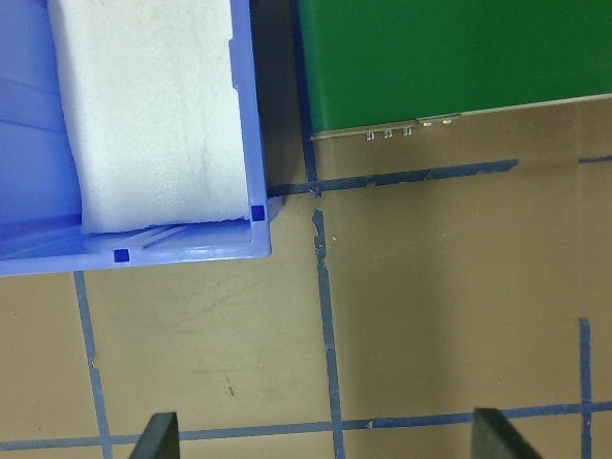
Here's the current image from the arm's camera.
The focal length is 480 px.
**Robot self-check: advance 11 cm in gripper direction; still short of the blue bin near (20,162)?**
yes

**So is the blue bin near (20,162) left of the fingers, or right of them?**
left

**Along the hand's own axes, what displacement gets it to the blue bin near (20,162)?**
left 21.3 cm, up 10.0 cm and forward 21.2 cm

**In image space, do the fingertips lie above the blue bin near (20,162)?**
no

